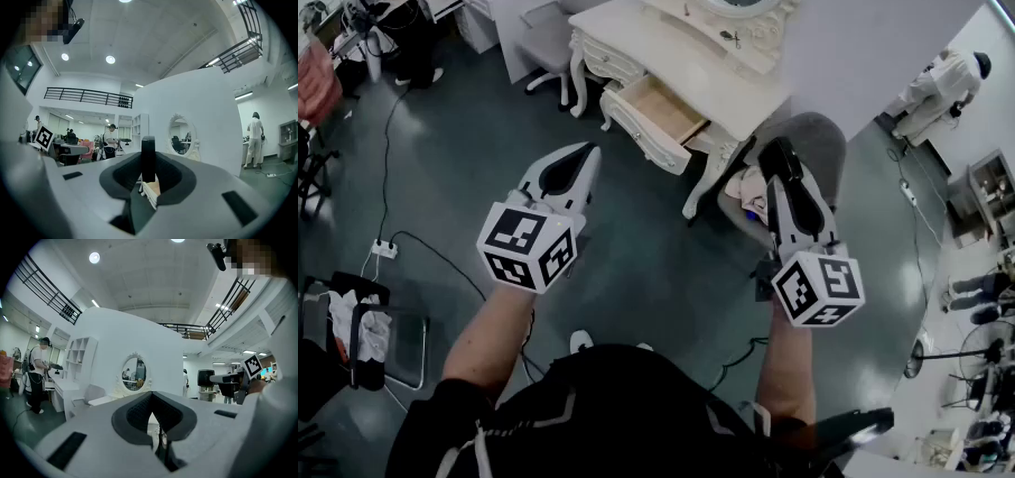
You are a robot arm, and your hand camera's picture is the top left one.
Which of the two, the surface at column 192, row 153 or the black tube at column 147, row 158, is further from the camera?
The surface at column 192, row 153 is deeper.

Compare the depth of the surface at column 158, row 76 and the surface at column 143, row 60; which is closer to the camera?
That would be the surface at column 143, row 60.

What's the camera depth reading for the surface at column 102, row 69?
Depth: 3.73m.

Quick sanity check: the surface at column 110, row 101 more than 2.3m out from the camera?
yes

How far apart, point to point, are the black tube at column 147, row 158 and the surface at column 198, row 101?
Just about 1.04m.

